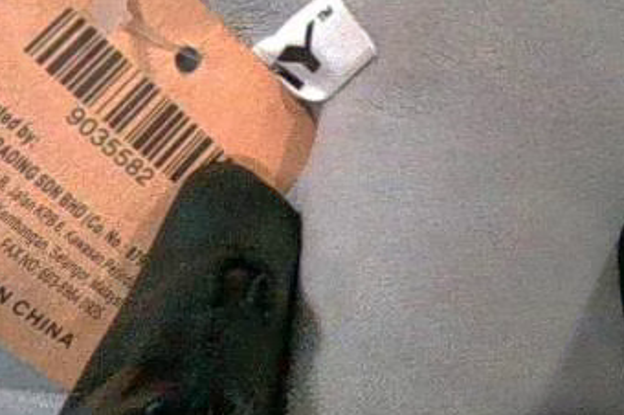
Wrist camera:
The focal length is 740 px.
- Camera distance of the brown paper tag @ (10, 180)? [cm] A rough figure will do.
- 9 cm.
- 2.8 cm of clearance, enough for the small sewn tag @ (320, 48)? Write 1 for yes and 0 for no.
- 1
- What's the camera's distance to the small sewn tag @ (320, 48)? [cm] A rough figure will do.
- 10 cm.
